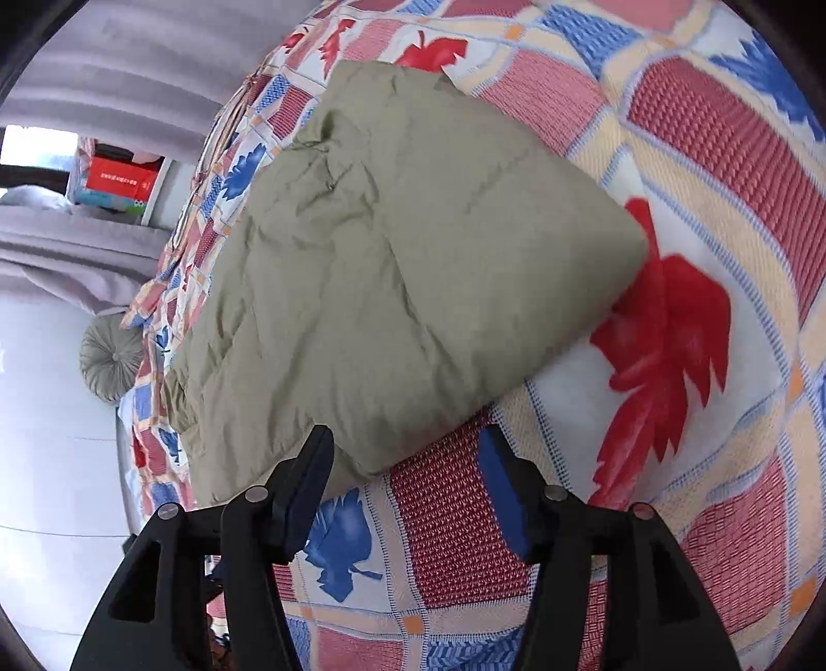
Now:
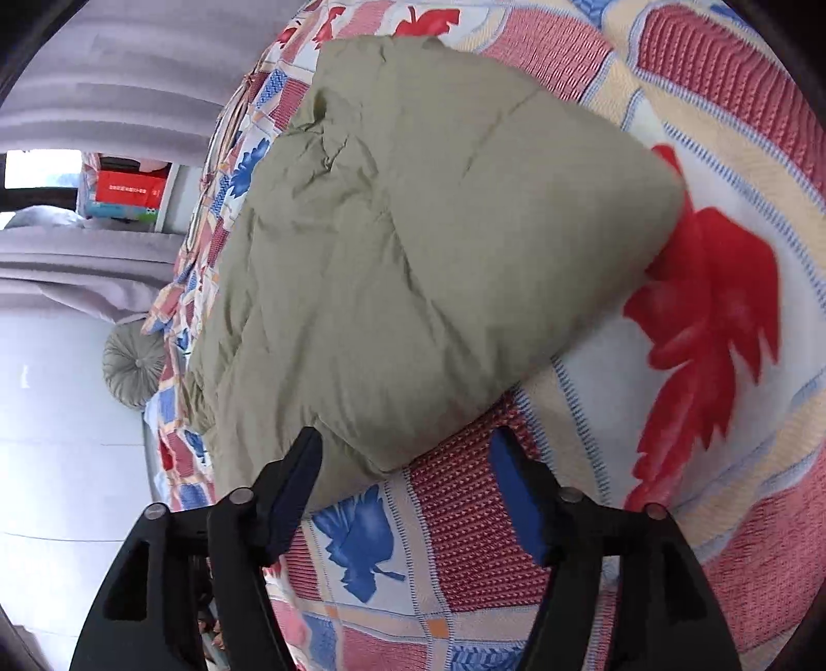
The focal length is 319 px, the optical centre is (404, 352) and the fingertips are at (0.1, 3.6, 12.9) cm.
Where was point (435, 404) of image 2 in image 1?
[424, 414]
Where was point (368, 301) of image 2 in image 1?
[367, 320]
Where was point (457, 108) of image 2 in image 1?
[460, 153]
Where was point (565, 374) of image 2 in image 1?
[535, 393]
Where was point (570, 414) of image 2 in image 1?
[539, 427]
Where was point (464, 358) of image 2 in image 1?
[452, 376]
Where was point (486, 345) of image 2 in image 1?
[471, 366]
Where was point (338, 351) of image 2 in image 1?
[337, 362]
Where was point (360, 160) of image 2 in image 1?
[364, 187]
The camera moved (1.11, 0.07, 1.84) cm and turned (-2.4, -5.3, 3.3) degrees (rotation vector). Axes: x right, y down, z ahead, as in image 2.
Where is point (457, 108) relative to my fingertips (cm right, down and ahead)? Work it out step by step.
Match in image 1: (460, 153)
Lens distortion: too large to triangulate
Depth: about 11.6 cm
Right of the camera: about 2.5 cm
Down from the camera: about -11.5 cm
Offset = (right, down, depth) - fingertips = (2.5, -11.5, 11.6) - (0.1, 3.6, 12.9) = (2.4, -15.1, -1.3) cm
Would closing now pinch that exact spot? no
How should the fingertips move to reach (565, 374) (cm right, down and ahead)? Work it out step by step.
Match in image 1: (535, 393)
Lens distortion: small
Corrected for the turn = (535, 393) rotated by (2.4, 5.3, -3.3) degrees = (572, 372)
Disparity in x = 572 - 565 = 7 px, too small to triangulate
Depth: about 12.2 cm
Right of the camera: about 6.7 cm
Down from the camera: about 0.9 cm
Offset = (right, down, depth) - fingertips = (6.7, 0.9, 12.2) - (0.1, 3.6, 12.9) = (6.6, -2.7, -0.7) cm
Would closing now pinch that exact spot? no
